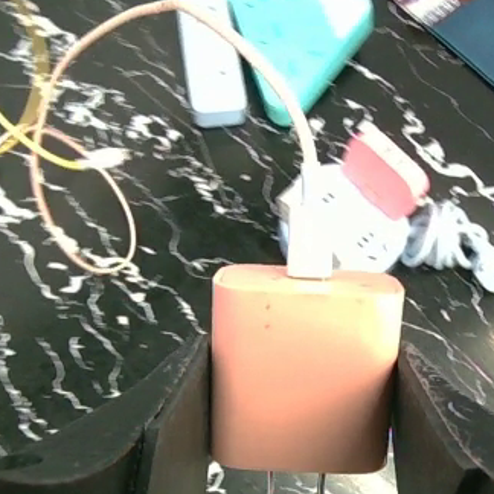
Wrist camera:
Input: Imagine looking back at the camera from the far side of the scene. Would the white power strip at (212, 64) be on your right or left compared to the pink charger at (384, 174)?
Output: Right
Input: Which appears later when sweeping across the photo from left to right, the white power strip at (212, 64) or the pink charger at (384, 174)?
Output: The pink charger
